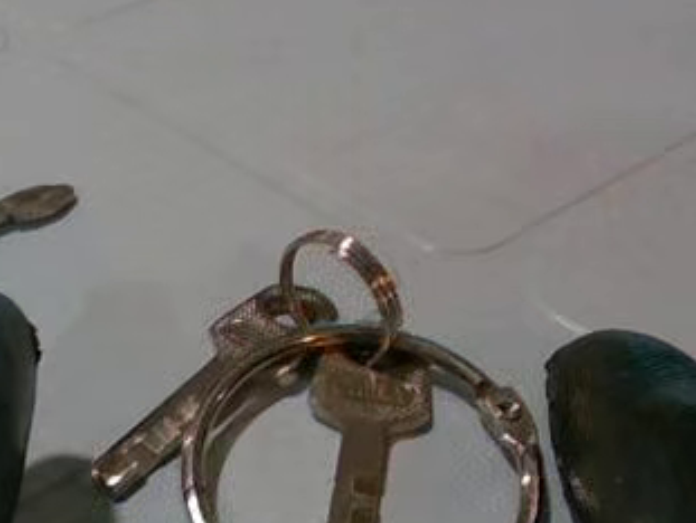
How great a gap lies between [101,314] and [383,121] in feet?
0.225

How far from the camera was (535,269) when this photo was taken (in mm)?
142

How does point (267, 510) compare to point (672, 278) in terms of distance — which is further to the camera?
point (672, 278)

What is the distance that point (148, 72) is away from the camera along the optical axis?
193 mm

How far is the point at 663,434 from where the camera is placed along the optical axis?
0.083 m

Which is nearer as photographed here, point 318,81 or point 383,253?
point 383,253

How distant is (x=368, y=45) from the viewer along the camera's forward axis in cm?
19.8

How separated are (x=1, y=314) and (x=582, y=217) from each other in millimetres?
97

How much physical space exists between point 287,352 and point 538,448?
35mm

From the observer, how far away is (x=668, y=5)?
0.678 feet

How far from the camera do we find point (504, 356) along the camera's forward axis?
5.00 inches

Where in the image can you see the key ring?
[368,492]

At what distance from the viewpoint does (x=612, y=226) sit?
150mm

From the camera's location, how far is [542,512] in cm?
10.9

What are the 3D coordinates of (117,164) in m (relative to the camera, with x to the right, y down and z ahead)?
(-0.043, -0.018, 0.166)

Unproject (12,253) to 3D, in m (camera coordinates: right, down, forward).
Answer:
(-0.056, -0.001, 0.147)

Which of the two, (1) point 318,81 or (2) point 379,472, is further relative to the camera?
(1) point 318,81
